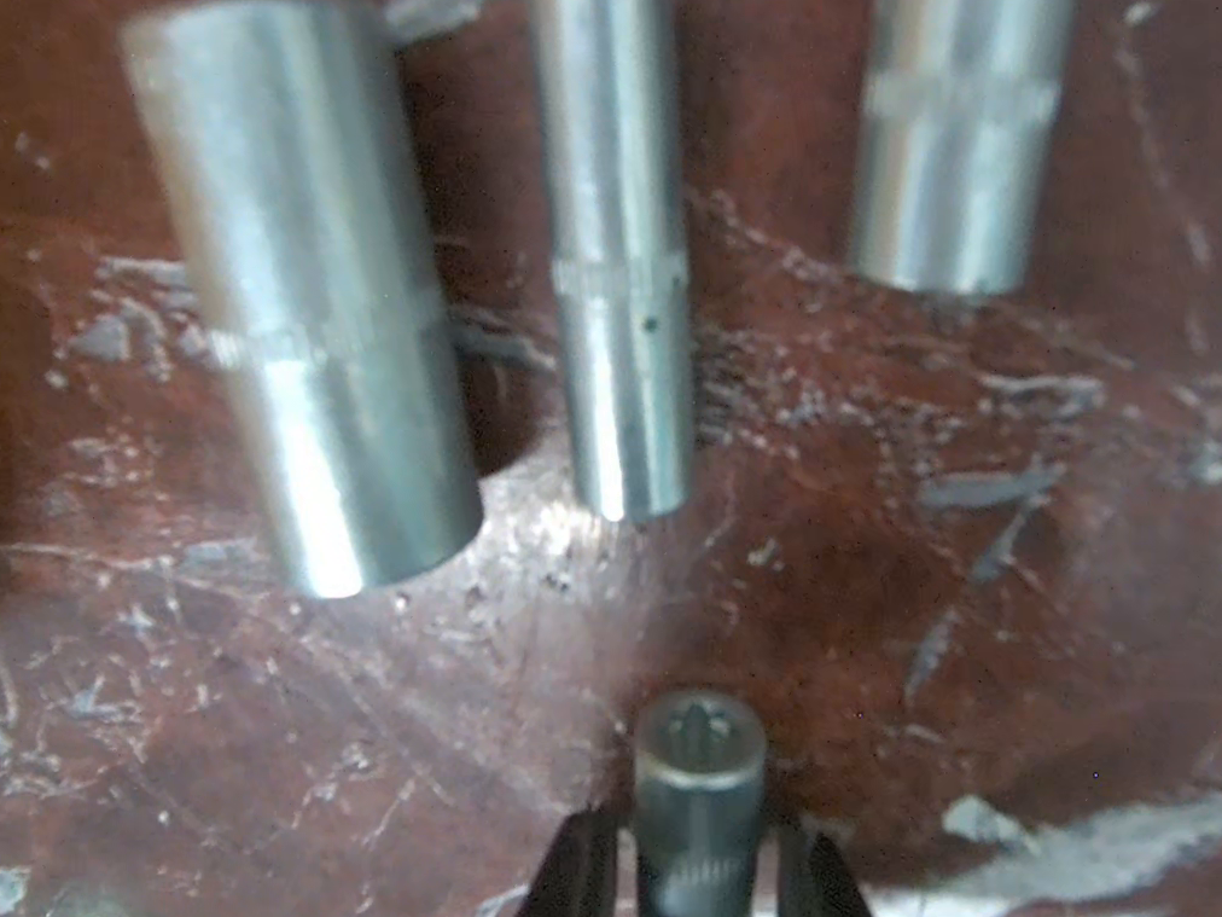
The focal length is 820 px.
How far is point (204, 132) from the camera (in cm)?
6.2
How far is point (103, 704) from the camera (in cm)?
11.2
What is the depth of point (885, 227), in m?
0.063
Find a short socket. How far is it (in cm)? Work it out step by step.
Position in the image: (702, 749)
Endpoints: (633, 826), (762, 827)
Apparent span = sqrt((762 - 633)**2 + (827 - 826)**2) = 129 px
True span ~ 1.4 cm
Distance = focal length * true span / apparent span = 820 * 1.4 / 129 = 8.9 cm
